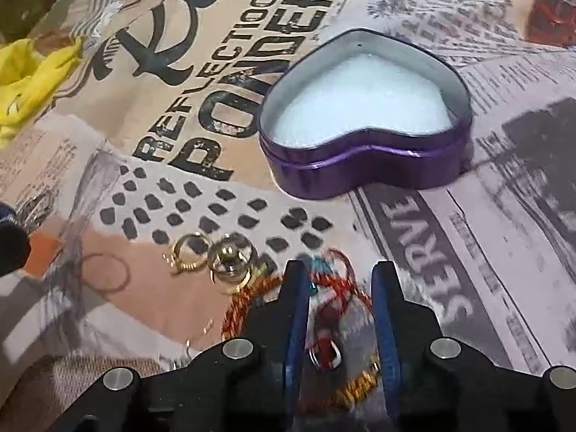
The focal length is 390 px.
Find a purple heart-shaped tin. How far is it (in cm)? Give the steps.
Pixel: (348, 161)
Edge pixels: (259, 121), (470, 100)
Size in the image = sqrt((470 - 259)^2 + (121 - 100)^2) = 212 px
Actual size: about 9.9 cm
Distance = focal length * actual size / size in the image = 390 * 9.9 / 212 = 18.2 cm
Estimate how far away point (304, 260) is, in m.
0.16
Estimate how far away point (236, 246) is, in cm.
17.1
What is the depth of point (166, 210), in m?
0.19
